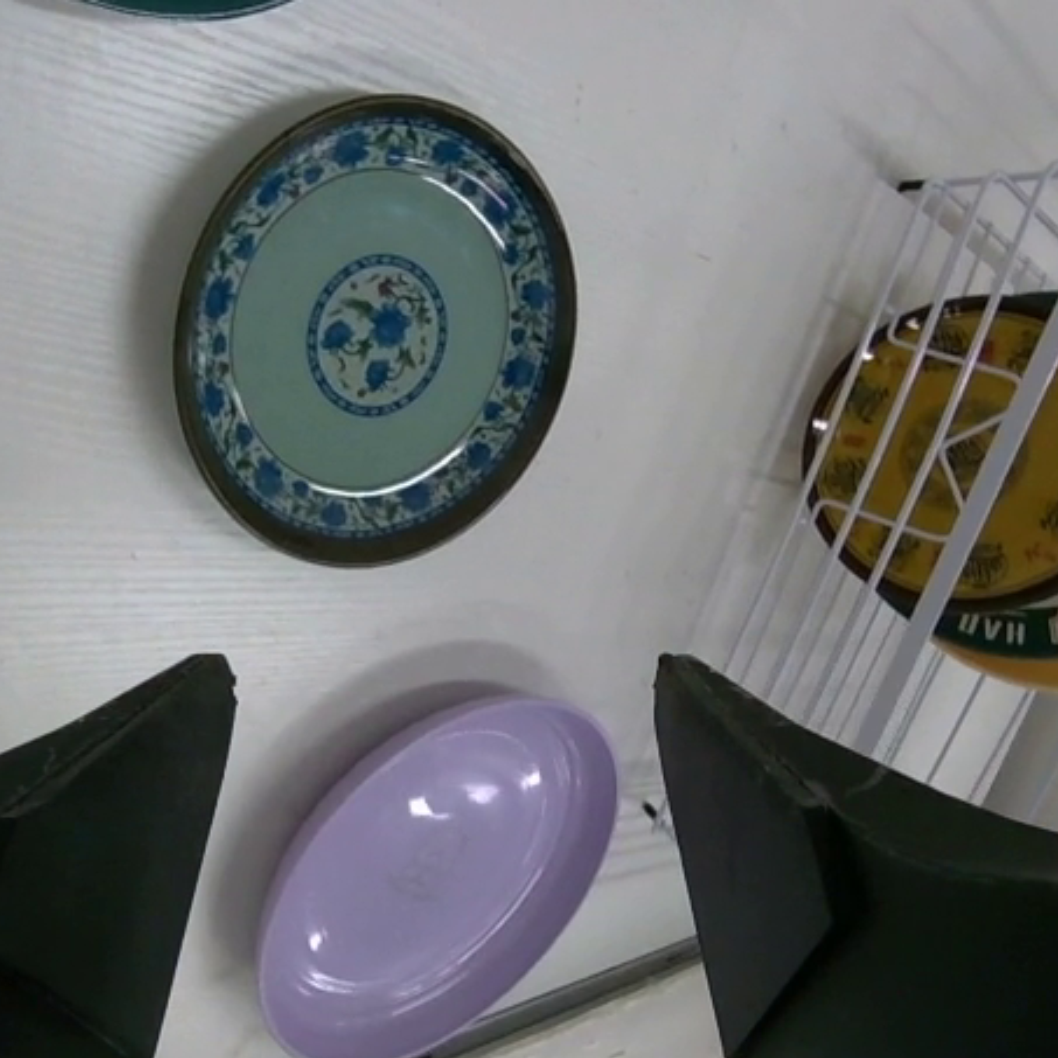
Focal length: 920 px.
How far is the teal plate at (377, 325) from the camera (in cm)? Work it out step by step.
Real size ≈ 14.6 cm
Edge pixels: (374, 99), (374, 564)
Apparent size = 564 − 99 = 465 px
Distance = focal length × real size ÷ apparent size = 920 × 14.6 ÷ 465 = 28.9 cm
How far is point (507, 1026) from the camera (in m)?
0.545
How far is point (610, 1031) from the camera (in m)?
0.622
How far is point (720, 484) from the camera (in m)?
0.456
